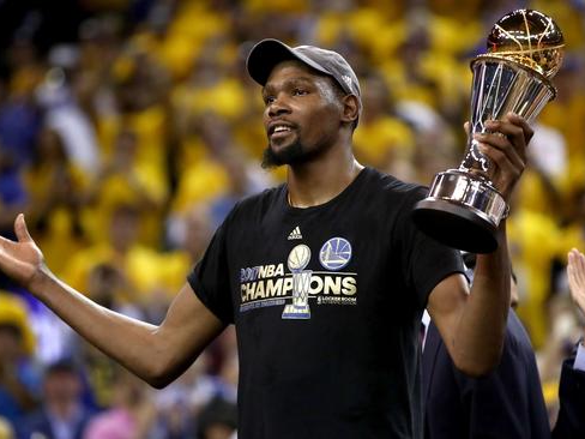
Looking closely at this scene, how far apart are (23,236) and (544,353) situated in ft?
25.9

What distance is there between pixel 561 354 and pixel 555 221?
5.49 m

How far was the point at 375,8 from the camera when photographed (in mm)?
26981

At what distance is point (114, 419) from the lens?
656 inches

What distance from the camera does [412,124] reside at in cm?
2276

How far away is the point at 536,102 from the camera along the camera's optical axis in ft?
24.7

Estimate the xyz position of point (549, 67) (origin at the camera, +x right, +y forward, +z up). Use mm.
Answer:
(632, 7747, 373)

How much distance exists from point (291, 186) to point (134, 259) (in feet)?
38.6

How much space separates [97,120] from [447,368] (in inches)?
587

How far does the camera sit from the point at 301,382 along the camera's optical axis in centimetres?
805

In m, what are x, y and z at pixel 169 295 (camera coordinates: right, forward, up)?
(-0.75, 19.36, -0.47)

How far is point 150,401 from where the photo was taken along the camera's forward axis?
1669 centimetres

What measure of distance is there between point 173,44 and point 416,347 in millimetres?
18894

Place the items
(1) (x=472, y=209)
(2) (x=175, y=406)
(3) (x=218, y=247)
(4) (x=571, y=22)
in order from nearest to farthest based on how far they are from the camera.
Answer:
(1) (x=472, y=209), (3) (x=218, y=247), (2) (x=175, y=406), (4) (x=571, y=22)

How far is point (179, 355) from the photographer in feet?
29.5

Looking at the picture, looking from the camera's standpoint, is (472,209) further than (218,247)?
No

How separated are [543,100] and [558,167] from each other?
567 inches

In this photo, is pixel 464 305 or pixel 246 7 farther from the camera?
pixel 246 7

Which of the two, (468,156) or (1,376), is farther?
(1,376)

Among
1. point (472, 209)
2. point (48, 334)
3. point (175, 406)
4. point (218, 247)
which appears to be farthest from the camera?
point (48, 334)

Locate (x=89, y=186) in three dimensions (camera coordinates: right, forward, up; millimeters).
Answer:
(-1442, 22366, 234)

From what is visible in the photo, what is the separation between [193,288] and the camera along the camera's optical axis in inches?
357

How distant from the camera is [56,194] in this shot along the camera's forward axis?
70.7 feet
